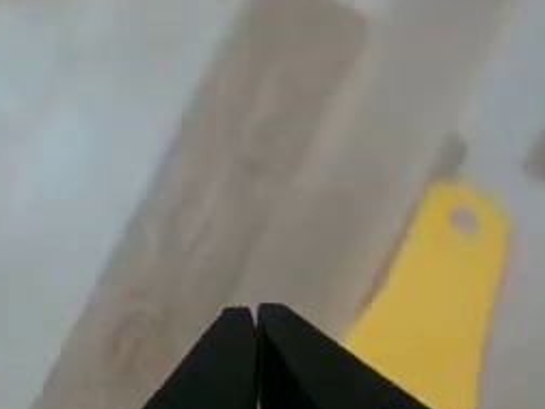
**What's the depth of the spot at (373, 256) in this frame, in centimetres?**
It's roughly 26.0 centimetres from the lens.

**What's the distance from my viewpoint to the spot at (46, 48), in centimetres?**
Around 25.7 centimetres.

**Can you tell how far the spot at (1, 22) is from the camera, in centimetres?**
Close to 25.7 centimetres.

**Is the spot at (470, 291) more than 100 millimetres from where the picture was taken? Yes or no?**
Yes.

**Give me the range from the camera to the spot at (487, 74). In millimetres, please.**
Close to 267 millimetres.

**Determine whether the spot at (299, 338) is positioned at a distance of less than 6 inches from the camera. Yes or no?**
Yes.

